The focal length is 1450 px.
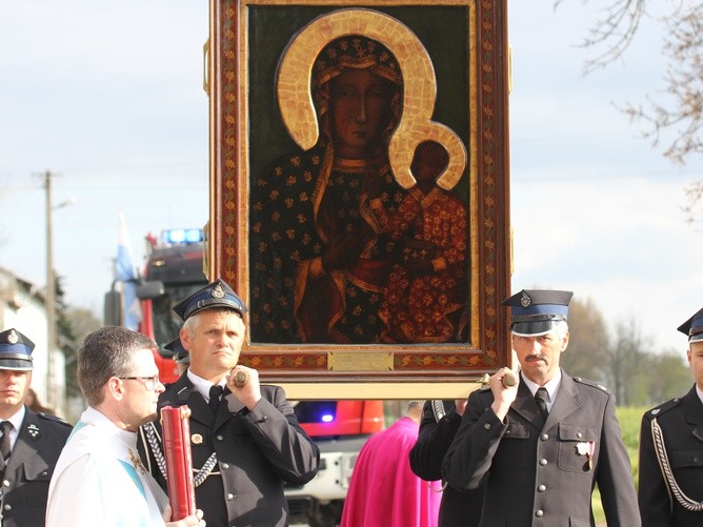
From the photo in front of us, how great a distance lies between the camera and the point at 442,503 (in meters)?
7.43

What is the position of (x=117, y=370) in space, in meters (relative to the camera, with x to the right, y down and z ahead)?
(-0.78, 0.36, 4.84)

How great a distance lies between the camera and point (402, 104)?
753cm

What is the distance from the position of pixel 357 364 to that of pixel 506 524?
4.49 feet

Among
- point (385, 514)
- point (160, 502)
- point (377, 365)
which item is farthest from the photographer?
point (385, 514)

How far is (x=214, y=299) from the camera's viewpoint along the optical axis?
6.29 meters

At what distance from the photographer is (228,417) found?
619 centimetres

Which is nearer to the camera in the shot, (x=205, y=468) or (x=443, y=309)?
(x=205, y=468)

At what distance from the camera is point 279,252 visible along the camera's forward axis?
740 centimetres

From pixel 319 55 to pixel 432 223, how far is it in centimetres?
104

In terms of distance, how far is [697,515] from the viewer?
6.63 m

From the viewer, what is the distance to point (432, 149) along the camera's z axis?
24.5 ft

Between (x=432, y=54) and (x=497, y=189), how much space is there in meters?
0.78

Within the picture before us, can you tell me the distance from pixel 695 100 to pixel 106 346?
7627mm

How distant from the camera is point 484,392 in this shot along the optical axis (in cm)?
651

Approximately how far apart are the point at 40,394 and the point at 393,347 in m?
63.5

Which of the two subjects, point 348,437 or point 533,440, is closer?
point 533,440

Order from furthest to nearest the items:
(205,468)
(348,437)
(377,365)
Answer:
1. (348,437)
2. (377,365)
3. (205,468)

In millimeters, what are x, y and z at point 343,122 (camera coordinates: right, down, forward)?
(-41, -733, 7532)

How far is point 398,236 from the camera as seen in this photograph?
746cm

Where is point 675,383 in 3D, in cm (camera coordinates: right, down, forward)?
(1447, 537, 6471)

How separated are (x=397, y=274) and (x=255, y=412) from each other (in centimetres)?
164

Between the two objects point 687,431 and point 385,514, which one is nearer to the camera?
point 687,431
